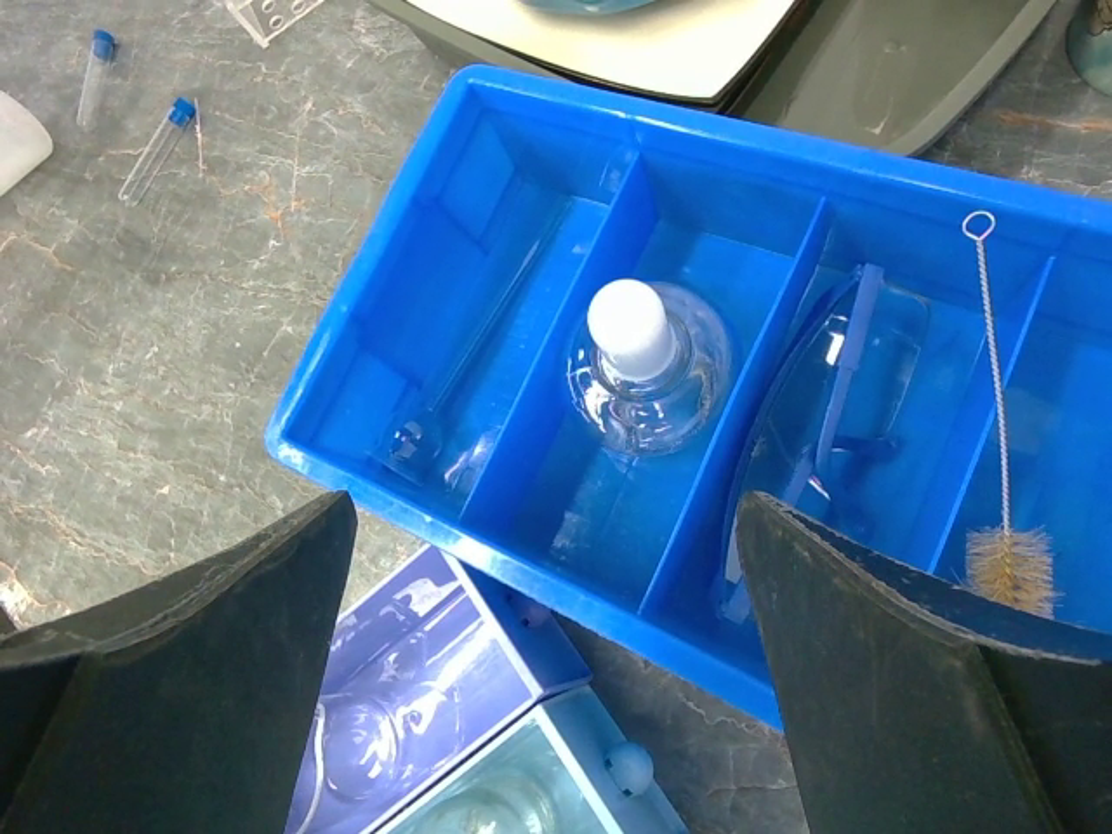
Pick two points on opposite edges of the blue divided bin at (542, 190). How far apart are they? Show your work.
True span ≈ 19.8 cm
Edge pixels: (659, 662), (777, 131)
Span in pixels = sqrt((777 - 659)^2 + (662 - 131)^2) = 544 px
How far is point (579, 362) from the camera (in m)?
0.29
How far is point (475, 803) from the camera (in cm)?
26.4
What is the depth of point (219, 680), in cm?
9.0
